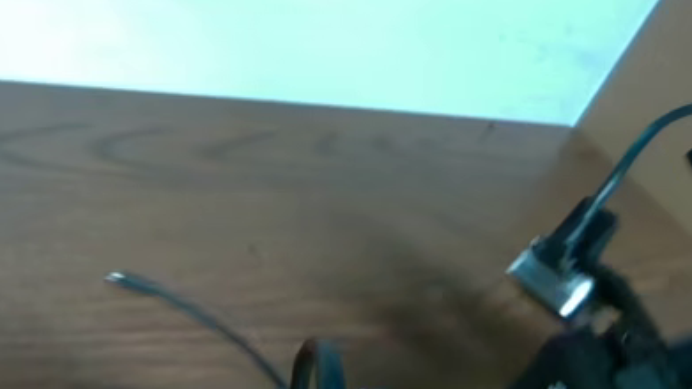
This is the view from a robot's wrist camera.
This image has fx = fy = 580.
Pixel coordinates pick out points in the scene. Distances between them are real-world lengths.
The segment joining the spot at column 441, row 55 and the spot at column 363, row 356 has a length of 0.46 metres.
The spot at column 586, row 181 appears at a camera distance of 0.86 metres.
The spot at column 650, row 112 and the spot at column 659, row 200 sit about 0.13 metres from each other.
As the crow flies, the spot at column 230, row 68 to the spot at column 241, row 202 is 0.18 metres.
